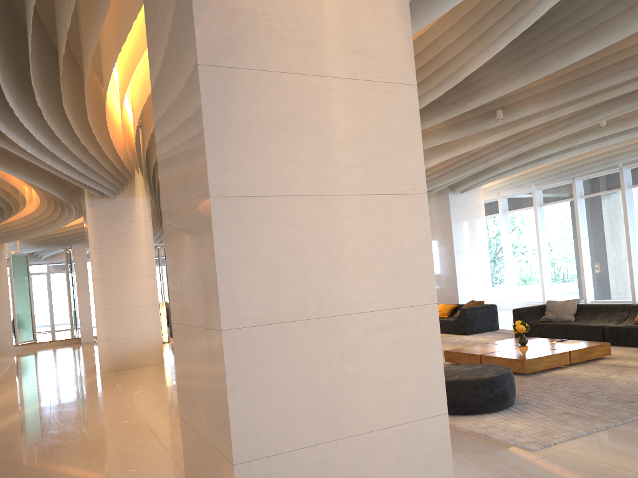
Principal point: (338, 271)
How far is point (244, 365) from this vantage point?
2.61 m

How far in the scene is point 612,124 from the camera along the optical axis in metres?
9.44

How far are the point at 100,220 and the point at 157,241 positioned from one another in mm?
10802

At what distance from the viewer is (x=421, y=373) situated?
3.06 metres

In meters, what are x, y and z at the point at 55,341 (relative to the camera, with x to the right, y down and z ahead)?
(-9.99, 2.49, 19.51)

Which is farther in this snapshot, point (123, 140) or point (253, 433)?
point (123, 140)

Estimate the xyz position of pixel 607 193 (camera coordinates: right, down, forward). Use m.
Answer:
(6.80, -1.95, 13.96)

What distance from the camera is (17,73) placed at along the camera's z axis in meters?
6.41

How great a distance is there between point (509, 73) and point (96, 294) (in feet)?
28.7

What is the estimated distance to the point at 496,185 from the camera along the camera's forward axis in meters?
16.8

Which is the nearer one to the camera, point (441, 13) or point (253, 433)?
point (253, 433)

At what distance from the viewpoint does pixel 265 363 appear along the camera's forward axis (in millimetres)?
2653

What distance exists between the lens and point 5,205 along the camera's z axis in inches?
494

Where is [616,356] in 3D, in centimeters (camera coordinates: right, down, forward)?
(384, 119, 762)

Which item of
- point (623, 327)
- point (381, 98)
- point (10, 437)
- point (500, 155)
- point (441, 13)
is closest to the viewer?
point (381, 98)

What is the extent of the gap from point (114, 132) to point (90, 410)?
4.52 m

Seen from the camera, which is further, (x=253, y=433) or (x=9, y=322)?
(x=9, y=322)

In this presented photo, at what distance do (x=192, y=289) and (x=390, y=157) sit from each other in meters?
1.31

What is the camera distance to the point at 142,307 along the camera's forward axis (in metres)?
11.5

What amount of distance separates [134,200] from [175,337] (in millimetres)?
8795

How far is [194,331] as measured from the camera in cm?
308

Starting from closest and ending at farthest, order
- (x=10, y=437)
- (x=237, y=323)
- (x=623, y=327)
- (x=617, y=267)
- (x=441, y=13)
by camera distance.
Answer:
1. (x=237, y=323)
2. (x=441, y=13)
3. (x=10, y=437)
4. (x=623, y=327)
5. (x=617, y=267)

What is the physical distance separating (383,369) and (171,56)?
2088 mm
